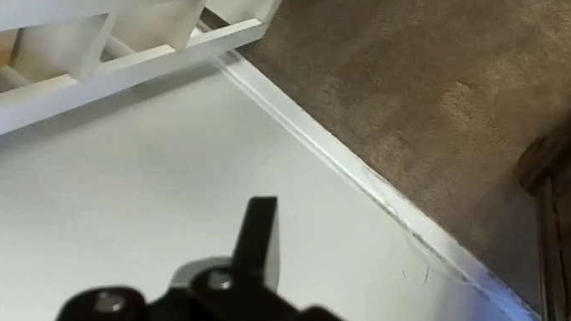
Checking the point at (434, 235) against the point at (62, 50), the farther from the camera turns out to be the point at (434, 235).
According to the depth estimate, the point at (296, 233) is 0.97m from the camera.
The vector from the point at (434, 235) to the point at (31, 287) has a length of 0.81m.
